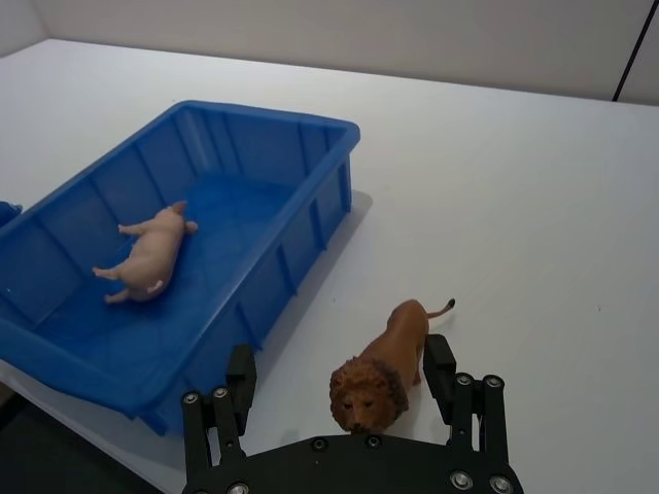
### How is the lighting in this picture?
The lighting is soft and fairly even, with only faint shadows.

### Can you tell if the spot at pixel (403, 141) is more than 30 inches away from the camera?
no

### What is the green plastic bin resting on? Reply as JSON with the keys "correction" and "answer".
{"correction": "The plastic bin is blue, not green.", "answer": "a white surface"}

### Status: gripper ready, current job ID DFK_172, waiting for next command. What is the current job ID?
DFK_172

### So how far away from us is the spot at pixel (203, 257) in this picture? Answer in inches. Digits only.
12.6

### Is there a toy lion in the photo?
Yes, there is.

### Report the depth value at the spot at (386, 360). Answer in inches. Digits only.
7.2

